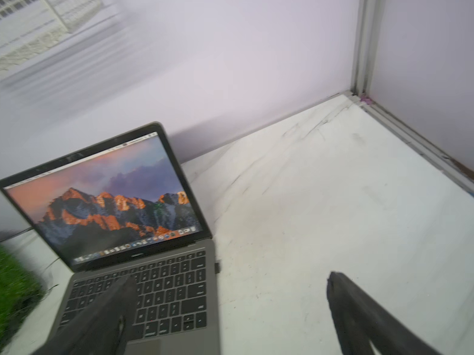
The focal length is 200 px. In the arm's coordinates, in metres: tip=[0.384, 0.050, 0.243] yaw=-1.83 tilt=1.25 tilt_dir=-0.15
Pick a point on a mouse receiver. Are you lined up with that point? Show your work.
Mouse receiver: at (217, 266)
Going straight down, the gripper lands at: (288, 344)
Gap right in the picture ≈ -0.095 m
Gap up in the picture ≈ 0.092 m
Picture right, in the arm's axes = (cos(yaw), sin(yaw)) = (cos(-1.83), sin(-1.83)) = (-0.256, -0.967)
Picture up, in the arm's axes = (-sin(yaw), cos(yaw)) = (0.967, -0.256)
Move = gap right × picture right + gap up × picture up = -0.095 × (-0.256, -0.967) + 0.092 × (0.967, -0.256) = (0.113, 0.068) m
New position = tip + move = (0.384, 0.050) + (0.113, 0.068) = (0.497, 0.118) m
Length of the move = √(0.113² + 0.068²) = 0.132 m
Lined up (within 0.02 m)? 0.132 ≥ 0.02, so no
